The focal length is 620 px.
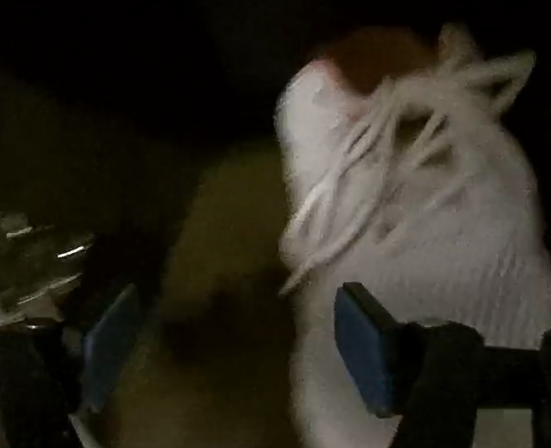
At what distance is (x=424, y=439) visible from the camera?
7.3cm

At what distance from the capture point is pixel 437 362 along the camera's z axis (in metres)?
0.09

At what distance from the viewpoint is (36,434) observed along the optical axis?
7.3 centimetres

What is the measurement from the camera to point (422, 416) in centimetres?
7.8

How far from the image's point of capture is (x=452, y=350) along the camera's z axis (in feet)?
0.32
